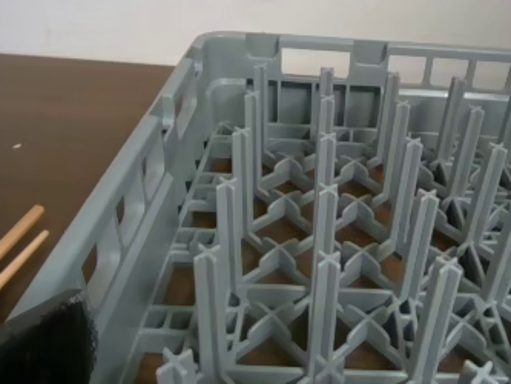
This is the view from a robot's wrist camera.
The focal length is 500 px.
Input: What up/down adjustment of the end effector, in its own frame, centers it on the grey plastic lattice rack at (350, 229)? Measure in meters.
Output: down: 0.142 metres
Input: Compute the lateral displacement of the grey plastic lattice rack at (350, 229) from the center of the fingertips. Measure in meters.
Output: right: 0.013 metres
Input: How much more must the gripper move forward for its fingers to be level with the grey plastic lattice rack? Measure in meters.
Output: 0.231 metres
